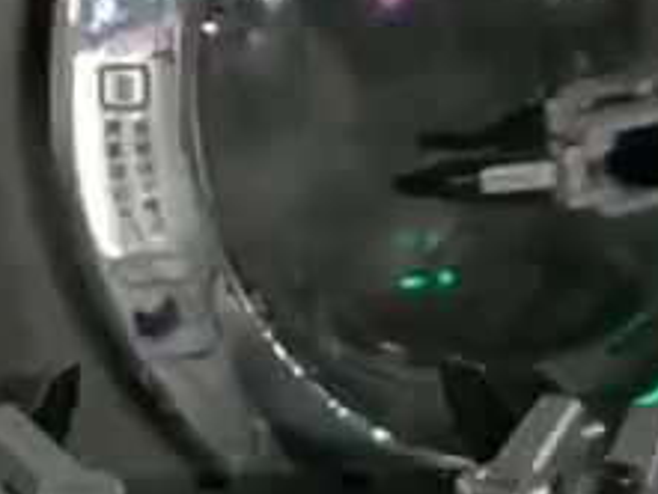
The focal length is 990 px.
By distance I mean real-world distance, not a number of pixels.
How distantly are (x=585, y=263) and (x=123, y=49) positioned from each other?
29.7 cm

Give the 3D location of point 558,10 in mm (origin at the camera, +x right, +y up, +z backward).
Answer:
(128, 134, -560)

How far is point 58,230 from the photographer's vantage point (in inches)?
20.08

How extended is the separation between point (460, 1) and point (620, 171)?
0.227 metres

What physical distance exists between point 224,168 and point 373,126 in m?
0.088

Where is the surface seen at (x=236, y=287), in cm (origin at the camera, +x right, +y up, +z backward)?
(-5.1, -2.1, -53.4)

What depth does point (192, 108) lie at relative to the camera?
517 millimetres

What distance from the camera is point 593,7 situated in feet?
1.836

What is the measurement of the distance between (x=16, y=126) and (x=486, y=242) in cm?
27.4

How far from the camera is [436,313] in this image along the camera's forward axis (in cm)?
59.1

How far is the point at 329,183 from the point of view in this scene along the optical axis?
567 mm

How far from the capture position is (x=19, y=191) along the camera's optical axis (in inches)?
19.77

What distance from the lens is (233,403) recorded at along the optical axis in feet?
1.756

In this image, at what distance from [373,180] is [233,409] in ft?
0.491

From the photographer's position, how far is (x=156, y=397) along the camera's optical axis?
528mm

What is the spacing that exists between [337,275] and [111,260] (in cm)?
13.5

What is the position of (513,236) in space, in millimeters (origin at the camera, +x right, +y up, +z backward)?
(105, 7, -585)

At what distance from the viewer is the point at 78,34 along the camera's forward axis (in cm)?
49.2
